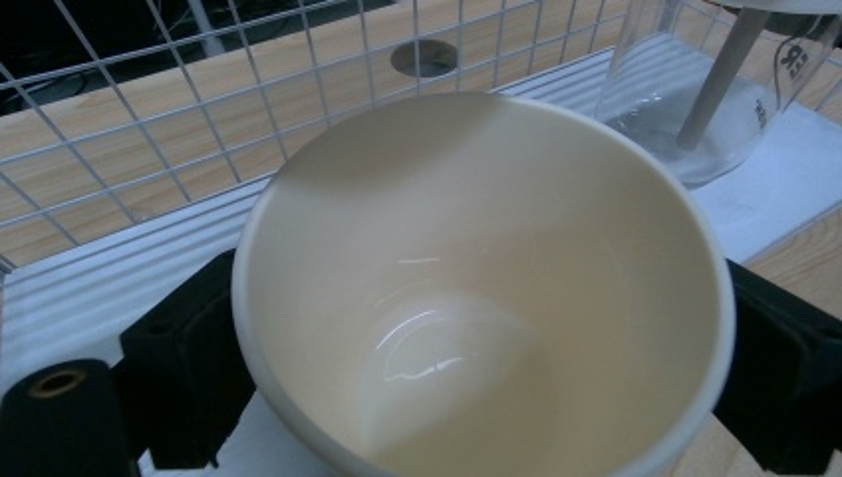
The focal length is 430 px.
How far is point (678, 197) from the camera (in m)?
0.08
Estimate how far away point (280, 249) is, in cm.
8.1
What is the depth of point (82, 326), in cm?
16.8
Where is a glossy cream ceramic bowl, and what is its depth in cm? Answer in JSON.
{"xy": [487, 289], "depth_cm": 12.2}
